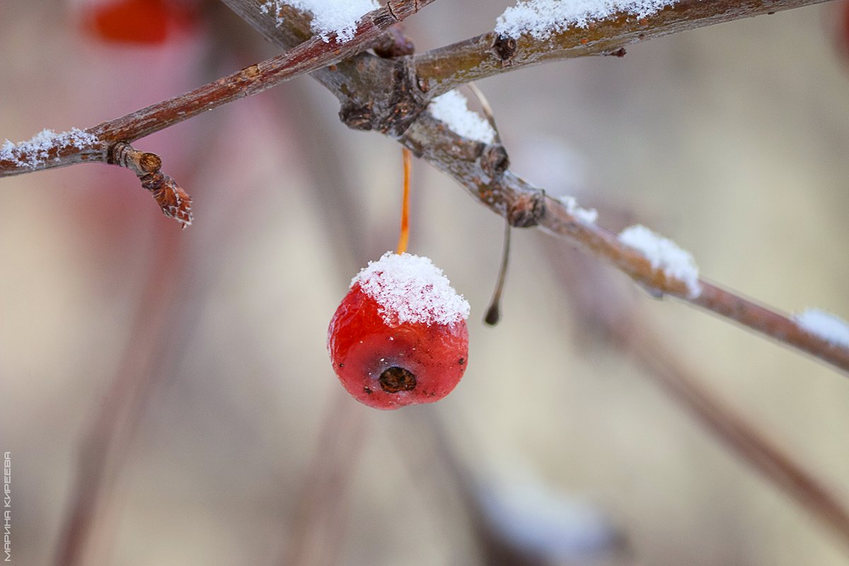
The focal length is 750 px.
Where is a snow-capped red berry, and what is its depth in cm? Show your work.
Pixel: (399, 333)
Opposite edges: (387, 408), (412, 255)
Apparent size = √((412 − 387)² + (408 − 255)²) = 155 px
True size ≈ 1.1 cm
Depth = focal length × true size ÷ apparent size = 750 × 1.1 ÷ 155 = 5.3 cm
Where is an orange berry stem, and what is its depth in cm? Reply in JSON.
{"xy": [405, 204], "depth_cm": 6.1}
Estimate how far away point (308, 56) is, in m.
0.048
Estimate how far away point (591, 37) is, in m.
0.050
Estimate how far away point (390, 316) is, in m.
0.054
